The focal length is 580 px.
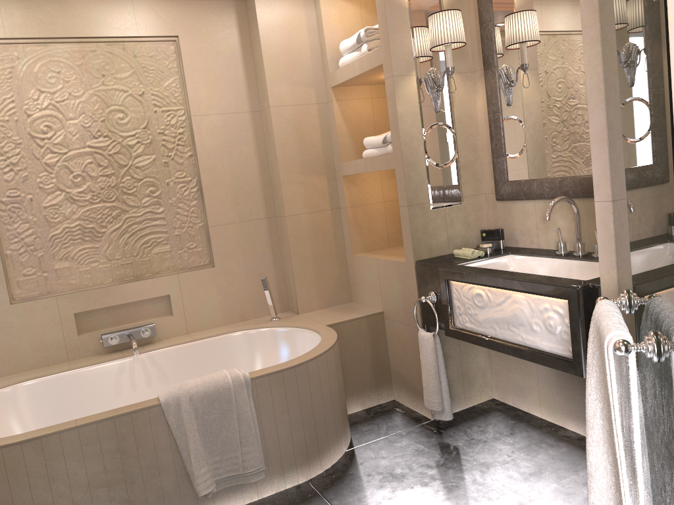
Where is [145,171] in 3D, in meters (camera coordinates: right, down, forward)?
(-1.07, -0.46, 3.27)

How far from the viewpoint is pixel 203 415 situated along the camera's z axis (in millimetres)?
2341

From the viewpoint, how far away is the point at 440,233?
3.03 metres

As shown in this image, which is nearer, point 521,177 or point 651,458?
point 651,458

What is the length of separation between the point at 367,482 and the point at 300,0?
266 centimetres

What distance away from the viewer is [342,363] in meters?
3.25

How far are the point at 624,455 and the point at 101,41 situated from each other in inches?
121

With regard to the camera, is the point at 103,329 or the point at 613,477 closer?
the point at 613,477

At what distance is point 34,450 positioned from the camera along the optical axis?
83.5 inches

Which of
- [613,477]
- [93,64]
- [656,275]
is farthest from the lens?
[93,64]

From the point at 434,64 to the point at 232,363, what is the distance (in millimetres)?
1948

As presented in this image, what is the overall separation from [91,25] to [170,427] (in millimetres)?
2137

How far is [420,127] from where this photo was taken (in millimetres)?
2938

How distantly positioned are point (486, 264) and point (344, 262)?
1.08 meters

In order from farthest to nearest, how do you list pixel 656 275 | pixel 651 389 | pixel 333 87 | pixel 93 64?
pixel 333 87 → pixel 93 64 → pixel 656 275 → pixel 651 389

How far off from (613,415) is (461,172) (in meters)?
2.04

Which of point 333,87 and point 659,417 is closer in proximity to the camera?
point 659,417

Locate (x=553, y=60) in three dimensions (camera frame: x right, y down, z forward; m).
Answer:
(0.95, -0.84, 2.57)

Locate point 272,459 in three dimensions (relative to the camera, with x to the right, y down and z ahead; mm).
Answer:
(-278, 897, 2530)

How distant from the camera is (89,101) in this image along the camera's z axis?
10.2ft

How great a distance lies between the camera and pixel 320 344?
282 cm

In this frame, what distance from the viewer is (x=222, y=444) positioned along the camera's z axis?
7.83 ft

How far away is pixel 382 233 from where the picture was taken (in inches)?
144
